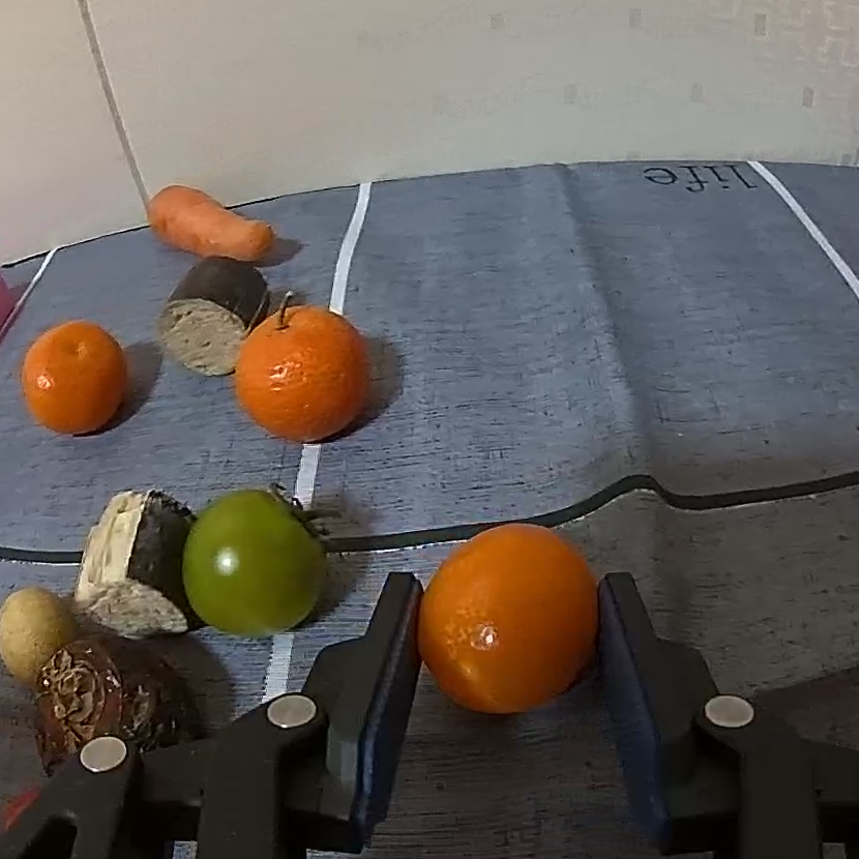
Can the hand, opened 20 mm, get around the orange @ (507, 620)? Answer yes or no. No.
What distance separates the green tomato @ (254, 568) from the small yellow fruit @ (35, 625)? ~66 mm
